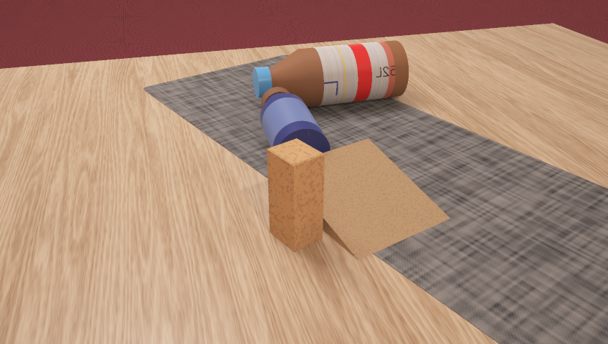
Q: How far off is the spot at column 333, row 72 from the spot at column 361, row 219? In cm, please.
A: 20.3 centimeters
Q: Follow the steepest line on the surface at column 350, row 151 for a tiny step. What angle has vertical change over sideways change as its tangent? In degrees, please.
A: 15 degrees
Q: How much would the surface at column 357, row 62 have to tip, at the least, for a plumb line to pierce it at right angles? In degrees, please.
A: 50 degrees
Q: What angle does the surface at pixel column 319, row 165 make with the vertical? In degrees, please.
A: 0 degrees
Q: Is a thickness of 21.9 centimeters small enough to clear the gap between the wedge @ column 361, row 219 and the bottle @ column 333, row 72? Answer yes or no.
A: no
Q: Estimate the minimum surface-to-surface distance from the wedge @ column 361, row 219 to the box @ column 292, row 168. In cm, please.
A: 0.6 centimeters
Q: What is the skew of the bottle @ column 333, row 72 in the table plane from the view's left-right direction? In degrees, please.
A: 17 degrees
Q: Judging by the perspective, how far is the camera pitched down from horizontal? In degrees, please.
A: 30 degrees
